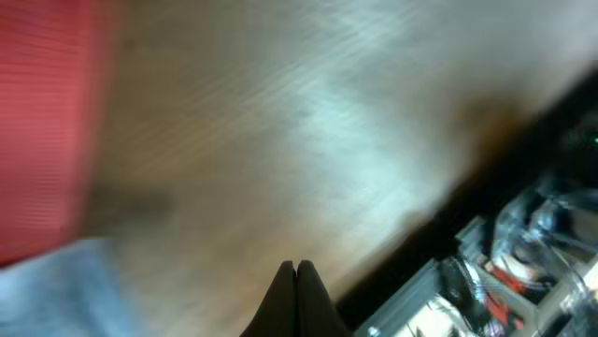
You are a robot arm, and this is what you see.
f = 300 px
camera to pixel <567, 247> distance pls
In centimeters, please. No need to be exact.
Estimated at 21 cm.

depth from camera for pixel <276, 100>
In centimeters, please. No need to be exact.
Roughly 10 cm.

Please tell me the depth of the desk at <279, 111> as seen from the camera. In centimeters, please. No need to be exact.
It's roughly 11 cm from the lens.

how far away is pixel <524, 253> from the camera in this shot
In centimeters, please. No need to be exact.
About 21 cm from the camera.

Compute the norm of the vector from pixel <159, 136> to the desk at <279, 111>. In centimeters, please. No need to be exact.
That's roughly 4 cm.

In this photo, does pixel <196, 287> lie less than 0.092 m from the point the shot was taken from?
No.

